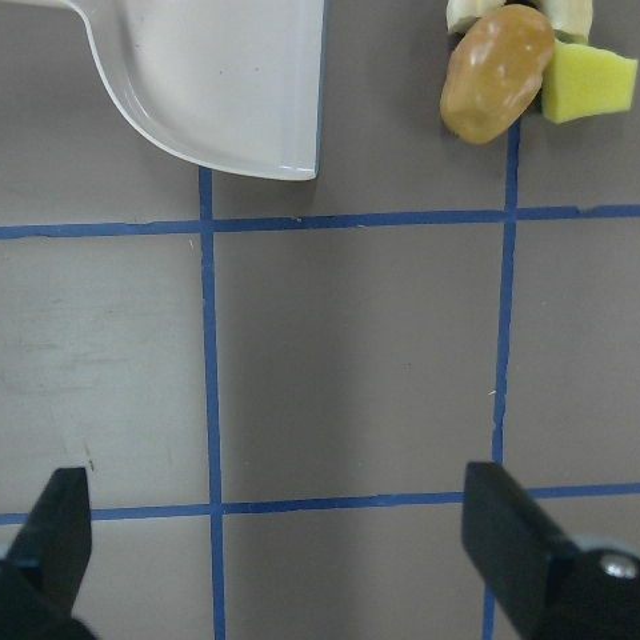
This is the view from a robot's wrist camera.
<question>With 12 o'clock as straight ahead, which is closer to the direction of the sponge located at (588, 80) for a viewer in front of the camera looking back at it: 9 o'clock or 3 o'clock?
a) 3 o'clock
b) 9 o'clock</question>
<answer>b</answer>
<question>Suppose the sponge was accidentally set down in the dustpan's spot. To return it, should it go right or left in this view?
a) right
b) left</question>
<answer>a</answer>
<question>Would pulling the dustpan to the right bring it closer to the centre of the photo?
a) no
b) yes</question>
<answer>b</answer>
